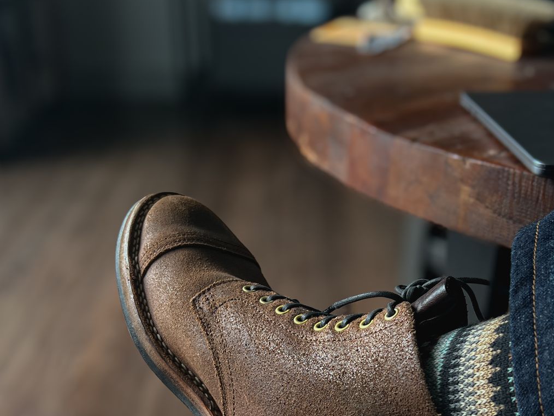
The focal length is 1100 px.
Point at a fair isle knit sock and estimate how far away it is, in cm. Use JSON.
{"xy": [481, 398], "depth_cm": 67.0}
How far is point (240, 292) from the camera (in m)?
0.792
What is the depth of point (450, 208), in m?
0.828
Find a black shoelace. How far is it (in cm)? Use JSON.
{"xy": [388, 309], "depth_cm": 70.0}
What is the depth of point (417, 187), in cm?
84.7
